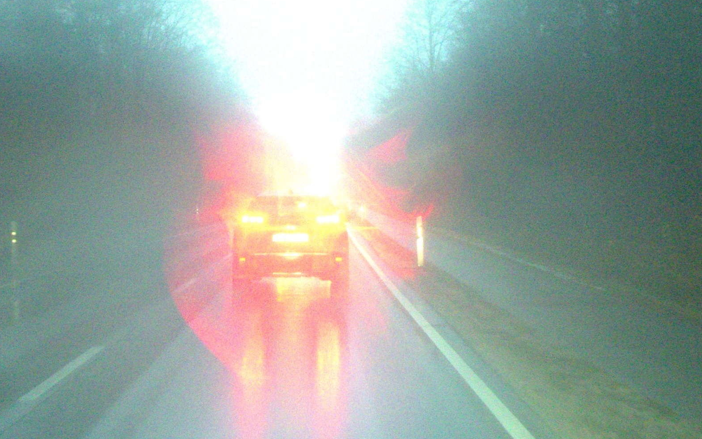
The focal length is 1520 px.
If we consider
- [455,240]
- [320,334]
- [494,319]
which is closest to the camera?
[494,319]

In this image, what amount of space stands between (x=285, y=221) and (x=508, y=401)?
10771 mm

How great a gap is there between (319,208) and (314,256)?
2.24 feet

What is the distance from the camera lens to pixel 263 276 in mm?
21606

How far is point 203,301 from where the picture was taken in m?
21.5

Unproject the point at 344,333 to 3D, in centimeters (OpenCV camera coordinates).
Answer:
(-10, 161, 2173)

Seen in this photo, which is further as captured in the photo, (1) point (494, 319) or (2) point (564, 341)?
(1) point (494, 319)

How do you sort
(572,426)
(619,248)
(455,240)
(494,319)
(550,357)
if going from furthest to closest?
(619,248), (455,240), (494,319), (550,357), (572,426)

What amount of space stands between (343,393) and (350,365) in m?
0.42

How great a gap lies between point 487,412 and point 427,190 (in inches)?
850

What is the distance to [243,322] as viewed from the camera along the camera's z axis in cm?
2153

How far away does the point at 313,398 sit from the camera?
2151 centimetres

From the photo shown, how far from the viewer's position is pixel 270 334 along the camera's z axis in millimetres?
21570

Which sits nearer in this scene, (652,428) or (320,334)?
(652,428)

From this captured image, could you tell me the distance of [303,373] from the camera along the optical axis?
21617 millimetres

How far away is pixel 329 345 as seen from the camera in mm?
21660

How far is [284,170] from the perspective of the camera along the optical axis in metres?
21.6

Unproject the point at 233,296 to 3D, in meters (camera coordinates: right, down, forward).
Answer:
(-1.67, 1.09, 21.54)

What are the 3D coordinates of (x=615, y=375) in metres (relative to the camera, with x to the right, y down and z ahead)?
(2.30, 1.35, 13.30)

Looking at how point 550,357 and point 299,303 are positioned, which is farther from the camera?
point 299,303

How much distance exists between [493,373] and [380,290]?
9.49m

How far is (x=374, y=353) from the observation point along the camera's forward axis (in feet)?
71.3

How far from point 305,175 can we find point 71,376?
9377mm
